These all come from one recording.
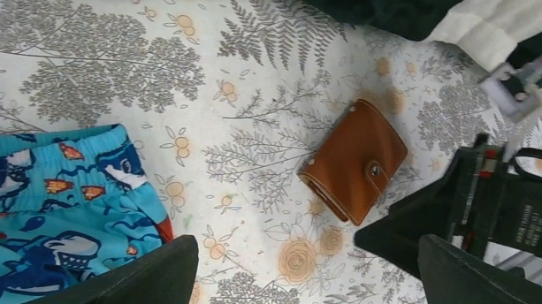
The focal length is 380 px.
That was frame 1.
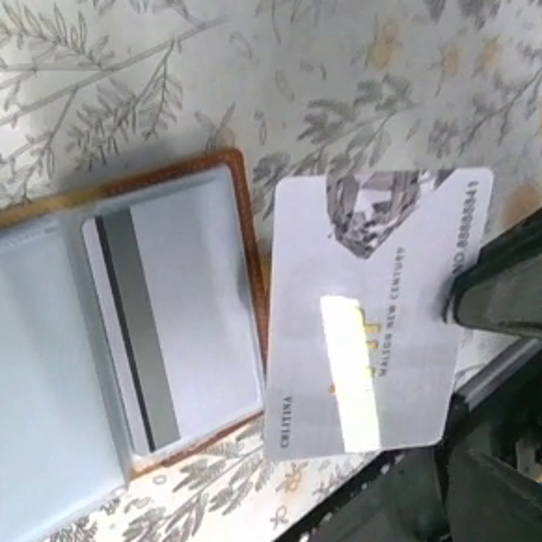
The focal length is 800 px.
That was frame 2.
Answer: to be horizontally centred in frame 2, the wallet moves right.
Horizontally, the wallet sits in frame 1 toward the right.
